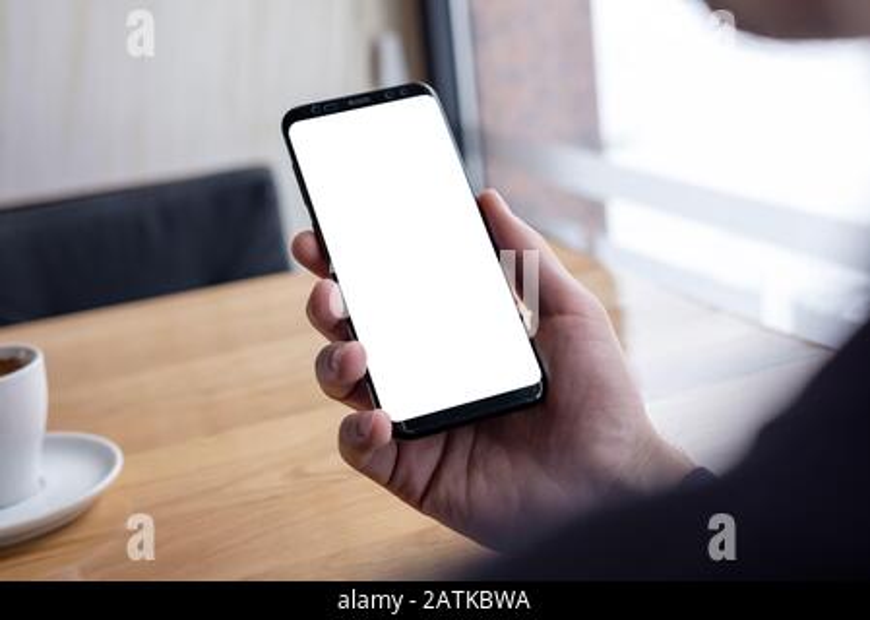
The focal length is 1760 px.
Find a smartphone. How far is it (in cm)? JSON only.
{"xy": [413, 258], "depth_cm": 72.4}
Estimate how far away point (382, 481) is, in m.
0.741
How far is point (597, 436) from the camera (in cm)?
70.2
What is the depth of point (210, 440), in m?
0.823
